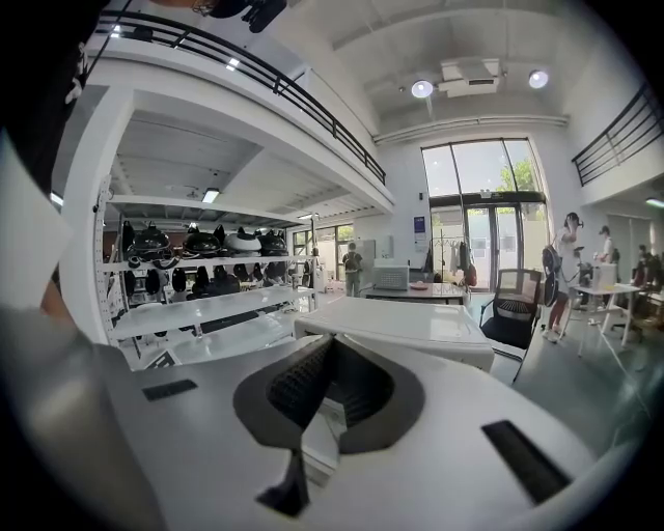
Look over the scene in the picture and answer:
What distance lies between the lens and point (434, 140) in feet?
11.909

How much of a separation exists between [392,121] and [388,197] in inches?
113.49

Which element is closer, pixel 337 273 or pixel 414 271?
pixel 414 271

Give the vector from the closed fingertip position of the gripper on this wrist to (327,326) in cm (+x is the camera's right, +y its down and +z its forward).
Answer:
(-1.4, 9.8, 23.0)

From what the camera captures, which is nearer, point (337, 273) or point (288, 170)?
point (288, 170)

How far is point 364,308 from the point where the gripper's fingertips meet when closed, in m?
0.365

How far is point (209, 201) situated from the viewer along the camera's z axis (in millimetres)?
2435

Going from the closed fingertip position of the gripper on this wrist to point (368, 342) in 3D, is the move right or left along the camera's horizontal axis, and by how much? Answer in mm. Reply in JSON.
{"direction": "right", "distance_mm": 70}

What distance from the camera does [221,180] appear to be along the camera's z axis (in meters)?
2.370

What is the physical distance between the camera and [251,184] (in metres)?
2.762

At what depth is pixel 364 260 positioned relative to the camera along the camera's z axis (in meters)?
4.789

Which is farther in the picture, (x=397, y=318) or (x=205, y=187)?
(x=205, y=187)

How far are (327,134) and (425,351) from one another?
2500mm

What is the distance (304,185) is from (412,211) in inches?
121.89

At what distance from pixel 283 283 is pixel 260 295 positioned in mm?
607

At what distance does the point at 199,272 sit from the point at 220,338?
0.753 m

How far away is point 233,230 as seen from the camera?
6.151 feet

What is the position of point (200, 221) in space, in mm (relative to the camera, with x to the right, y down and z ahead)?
(-1482, -415, 1373)

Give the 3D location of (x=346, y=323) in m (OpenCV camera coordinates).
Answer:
(0.022, 0.150, 0.352)

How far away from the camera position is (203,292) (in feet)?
4.715

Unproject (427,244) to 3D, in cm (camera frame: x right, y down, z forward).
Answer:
(255.0, -42.2, 400.9)

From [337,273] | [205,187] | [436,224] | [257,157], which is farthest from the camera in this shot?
[337,273]

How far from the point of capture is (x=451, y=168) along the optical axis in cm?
359.4

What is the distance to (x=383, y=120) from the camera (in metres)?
4.179

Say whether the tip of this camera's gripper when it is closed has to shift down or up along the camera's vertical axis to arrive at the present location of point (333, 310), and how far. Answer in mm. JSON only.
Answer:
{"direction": "down", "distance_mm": 94}

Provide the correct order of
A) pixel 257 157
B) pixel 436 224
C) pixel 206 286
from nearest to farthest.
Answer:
pixel 206 286 → pixel 257 157 → pixel 436 224

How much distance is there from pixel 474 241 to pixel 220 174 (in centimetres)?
604.9
